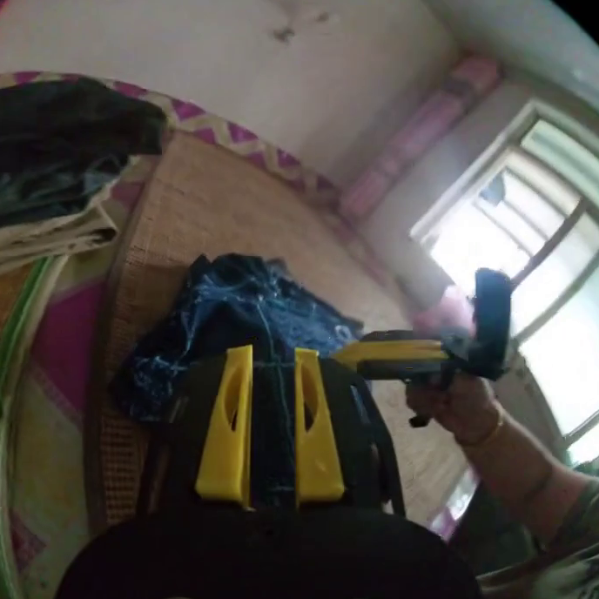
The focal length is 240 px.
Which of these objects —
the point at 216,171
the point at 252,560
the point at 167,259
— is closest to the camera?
the point at 252,560

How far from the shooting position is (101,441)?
0.541 feet

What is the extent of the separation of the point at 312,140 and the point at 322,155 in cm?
17.9

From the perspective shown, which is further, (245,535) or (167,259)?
(167,259)

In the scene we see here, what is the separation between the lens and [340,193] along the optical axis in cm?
246.7

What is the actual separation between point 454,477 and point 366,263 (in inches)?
50.73

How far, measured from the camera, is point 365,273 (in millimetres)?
1331

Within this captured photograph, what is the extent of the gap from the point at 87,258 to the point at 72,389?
0.237m

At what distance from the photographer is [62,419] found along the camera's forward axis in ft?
0.525

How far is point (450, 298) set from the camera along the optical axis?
126.0 cm

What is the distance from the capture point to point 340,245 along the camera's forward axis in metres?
1.432

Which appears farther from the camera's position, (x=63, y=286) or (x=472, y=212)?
(x=472, y=212)

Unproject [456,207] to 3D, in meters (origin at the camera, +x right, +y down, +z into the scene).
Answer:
(1.345, -0.837, 1.842)

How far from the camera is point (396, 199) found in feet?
6.944

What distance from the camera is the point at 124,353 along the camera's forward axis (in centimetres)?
24.7

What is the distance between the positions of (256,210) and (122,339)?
82.4 cm

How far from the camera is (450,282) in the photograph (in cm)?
173.2

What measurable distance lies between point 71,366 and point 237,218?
2.191 feet

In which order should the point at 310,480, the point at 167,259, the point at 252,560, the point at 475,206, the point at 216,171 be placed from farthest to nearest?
the point at 475,206 > the point at 216,171 > the point at 167,259 > the point at 310,480 > the point at 252,560

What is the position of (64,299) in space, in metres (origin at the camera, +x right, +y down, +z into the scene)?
(-0.328, -0.018, 0.248)

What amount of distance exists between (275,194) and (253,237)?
80.2 centimetres

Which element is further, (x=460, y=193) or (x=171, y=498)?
(x=460, y=193)

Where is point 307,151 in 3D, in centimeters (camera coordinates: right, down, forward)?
(9.8, -136.9, 208.1)
